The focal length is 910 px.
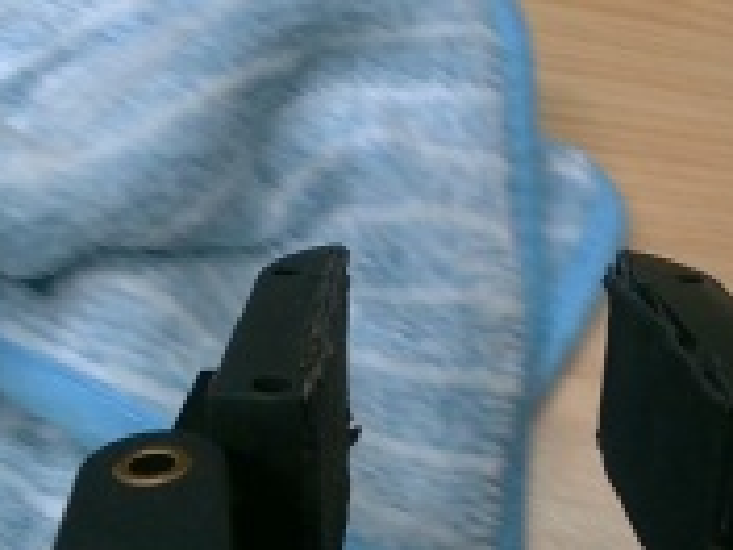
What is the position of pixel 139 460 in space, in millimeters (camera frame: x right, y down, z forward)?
(-18, 15, 72)

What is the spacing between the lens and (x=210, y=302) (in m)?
0.141

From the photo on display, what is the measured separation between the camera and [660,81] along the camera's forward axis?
201 millimetres

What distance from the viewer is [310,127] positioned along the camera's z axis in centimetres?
15.7

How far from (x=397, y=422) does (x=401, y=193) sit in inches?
1.53

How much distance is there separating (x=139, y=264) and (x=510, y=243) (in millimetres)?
61

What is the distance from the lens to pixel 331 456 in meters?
0.082

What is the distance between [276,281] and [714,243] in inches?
4.27

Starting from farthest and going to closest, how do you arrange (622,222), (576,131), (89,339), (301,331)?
(576,131), (622,222), (89,339), (301,331)

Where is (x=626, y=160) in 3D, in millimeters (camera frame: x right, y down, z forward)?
(55, -24, 188)

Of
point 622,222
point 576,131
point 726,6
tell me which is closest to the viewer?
point 622,222

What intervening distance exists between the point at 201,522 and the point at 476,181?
102 mm

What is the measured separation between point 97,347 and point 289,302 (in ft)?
0.173

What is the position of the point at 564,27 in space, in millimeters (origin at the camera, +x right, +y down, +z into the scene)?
(47, -59, 215)

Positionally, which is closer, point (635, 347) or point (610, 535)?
point (635, 347)

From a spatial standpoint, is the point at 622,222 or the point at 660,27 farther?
the point at 660,27

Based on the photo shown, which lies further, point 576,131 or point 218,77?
point 576,131

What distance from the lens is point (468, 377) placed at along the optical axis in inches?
5.66

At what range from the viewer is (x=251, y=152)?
14.9 centimetres

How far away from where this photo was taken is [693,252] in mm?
172

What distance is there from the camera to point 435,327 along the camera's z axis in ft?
0.483

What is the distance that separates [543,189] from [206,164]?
6.4cm

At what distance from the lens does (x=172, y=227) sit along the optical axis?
0.137m
